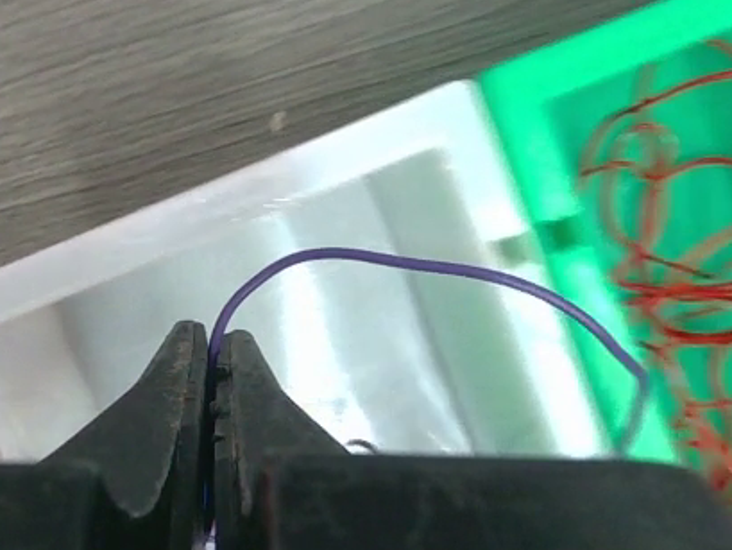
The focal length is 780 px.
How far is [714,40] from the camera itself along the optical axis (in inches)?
9.34

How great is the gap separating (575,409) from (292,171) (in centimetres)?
7.2

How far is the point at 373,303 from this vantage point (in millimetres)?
231

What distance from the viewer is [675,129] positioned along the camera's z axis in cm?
24.1

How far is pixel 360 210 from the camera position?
227 millimetres

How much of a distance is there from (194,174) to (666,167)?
136 mm

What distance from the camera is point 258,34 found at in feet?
0.720

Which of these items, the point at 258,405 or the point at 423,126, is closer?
the point at 258,405

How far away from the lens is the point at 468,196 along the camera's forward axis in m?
0.154

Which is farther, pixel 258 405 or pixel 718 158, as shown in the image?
pixel 718 158

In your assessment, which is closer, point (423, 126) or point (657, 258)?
point (423, 126)

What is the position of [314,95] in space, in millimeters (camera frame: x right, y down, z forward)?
(-16, -52, 224)

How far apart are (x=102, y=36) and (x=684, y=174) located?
0.568ft

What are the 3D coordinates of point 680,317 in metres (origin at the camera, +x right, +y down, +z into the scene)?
(0.090, 0.012, 0.246)

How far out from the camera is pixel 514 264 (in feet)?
0.516

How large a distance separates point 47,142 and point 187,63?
4.6 centimetres

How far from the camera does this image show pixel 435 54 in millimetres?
230

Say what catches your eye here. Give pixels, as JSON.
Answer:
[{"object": "white bin", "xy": [52, 301]}, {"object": "thin purple cable", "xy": [428, 266]}]
